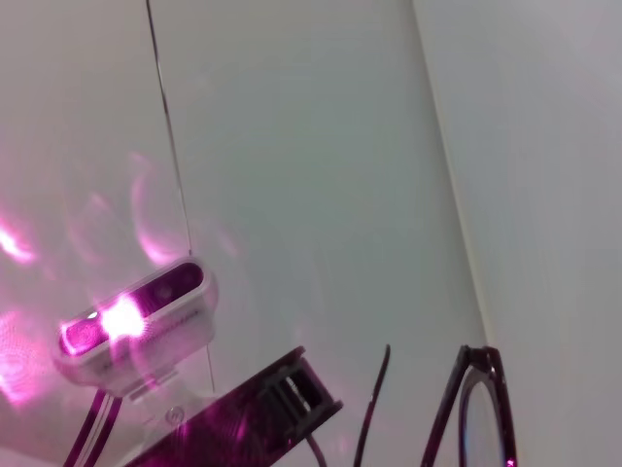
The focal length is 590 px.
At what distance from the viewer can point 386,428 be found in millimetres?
777

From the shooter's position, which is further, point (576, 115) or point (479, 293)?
point (479, 293)

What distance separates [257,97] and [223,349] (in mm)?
313

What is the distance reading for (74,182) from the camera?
687mm

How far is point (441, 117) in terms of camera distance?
0.78 m

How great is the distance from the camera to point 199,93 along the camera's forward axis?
714mm

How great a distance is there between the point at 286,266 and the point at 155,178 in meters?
0.19

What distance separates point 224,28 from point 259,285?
317 mm

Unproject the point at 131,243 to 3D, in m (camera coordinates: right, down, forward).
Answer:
(-0.218, 0.010, 0.692)

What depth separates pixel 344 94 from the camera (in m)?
0.75

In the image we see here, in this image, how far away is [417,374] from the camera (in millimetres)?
777

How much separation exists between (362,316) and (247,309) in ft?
0.49

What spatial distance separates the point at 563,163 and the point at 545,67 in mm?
103

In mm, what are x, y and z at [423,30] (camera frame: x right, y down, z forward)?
(137, -265, 768)

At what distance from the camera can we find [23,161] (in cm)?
67.5

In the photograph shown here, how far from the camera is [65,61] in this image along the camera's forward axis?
0.69 metres

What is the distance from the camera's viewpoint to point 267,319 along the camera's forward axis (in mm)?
740

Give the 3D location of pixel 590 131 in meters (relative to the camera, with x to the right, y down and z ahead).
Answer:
(0.271, -0.103, 0.591)

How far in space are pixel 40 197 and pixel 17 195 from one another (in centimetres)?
2.4
